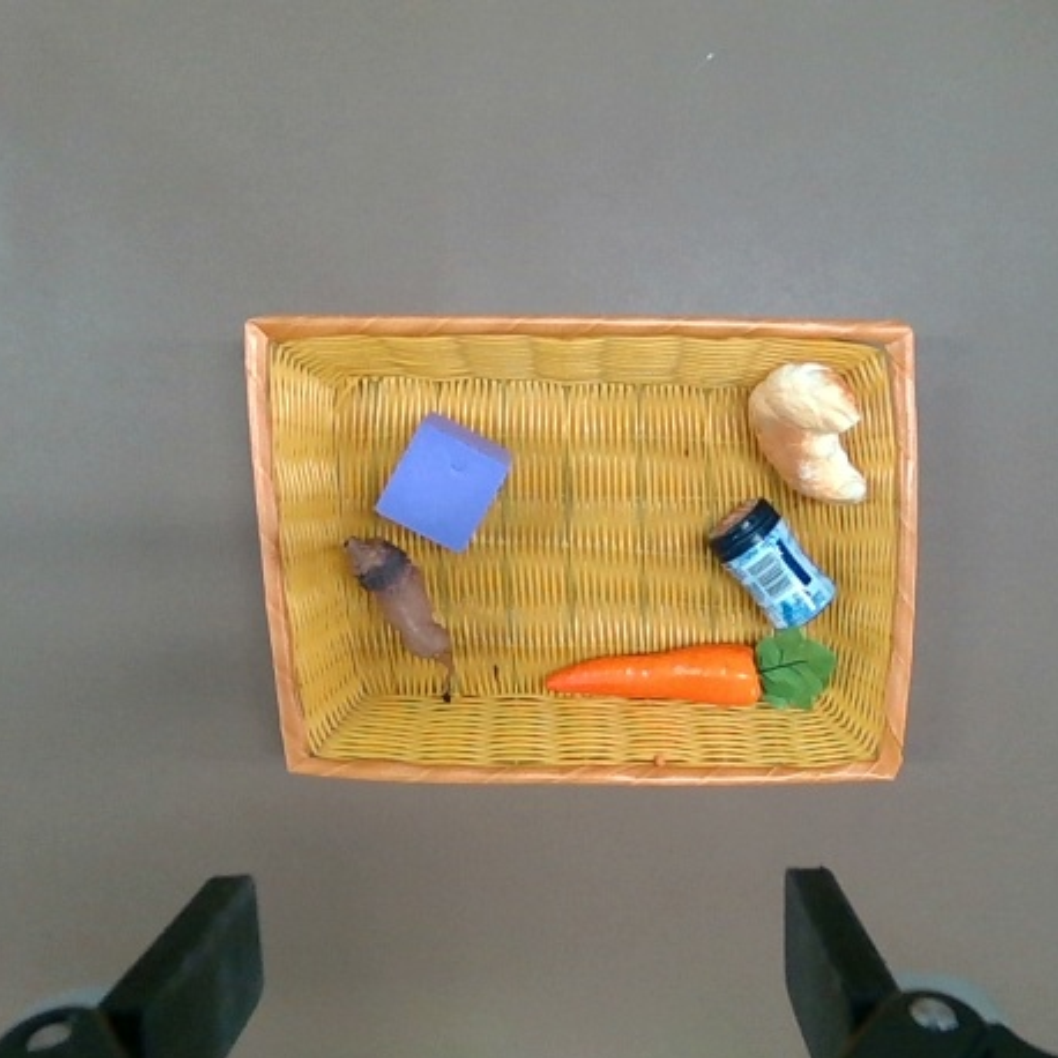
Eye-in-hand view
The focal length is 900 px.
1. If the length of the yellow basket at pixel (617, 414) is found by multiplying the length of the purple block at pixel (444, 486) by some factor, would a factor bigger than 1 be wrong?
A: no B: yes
A: no
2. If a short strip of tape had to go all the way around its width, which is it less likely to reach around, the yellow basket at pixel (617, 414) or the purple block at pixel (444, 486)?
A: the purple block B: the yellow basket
B: the yellow basket
